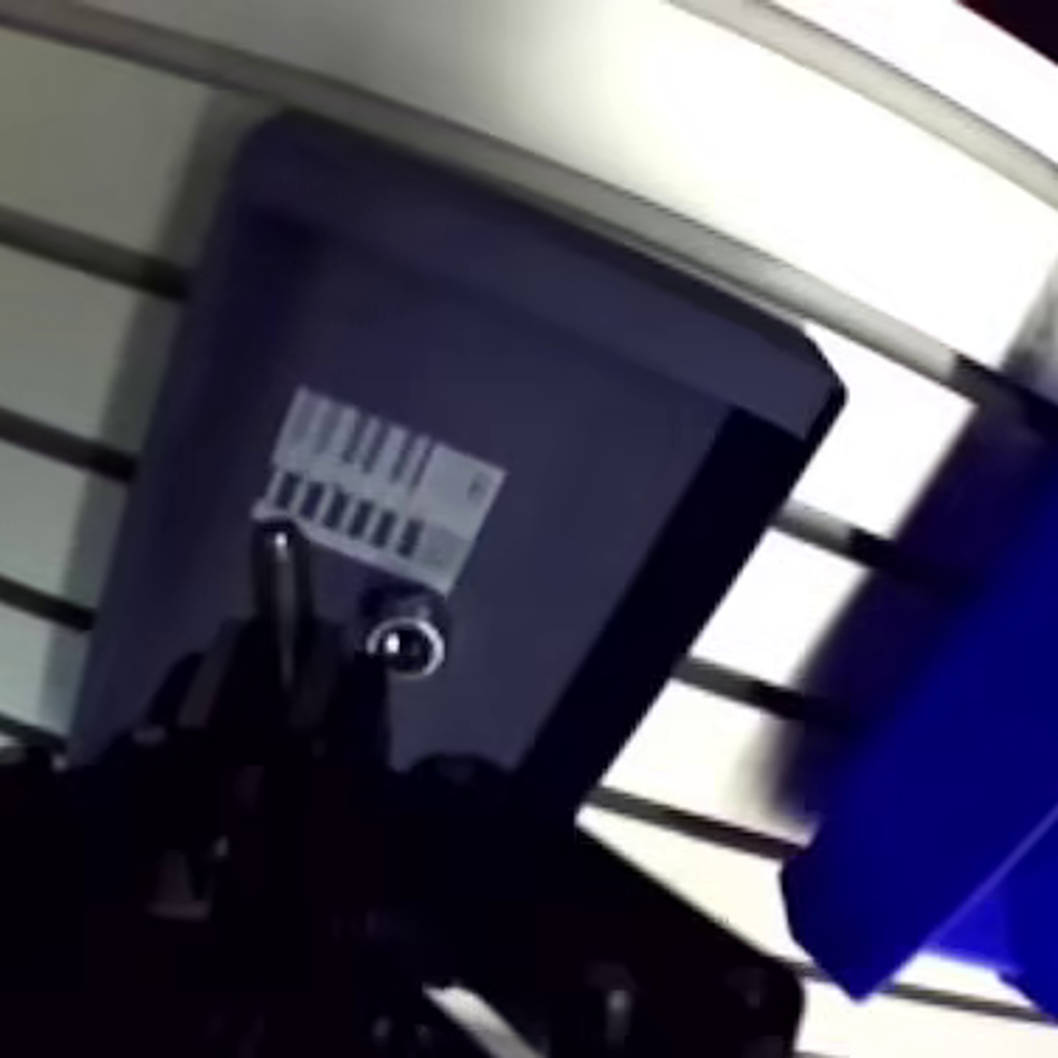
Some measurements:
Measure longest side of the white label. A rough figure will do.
5cm
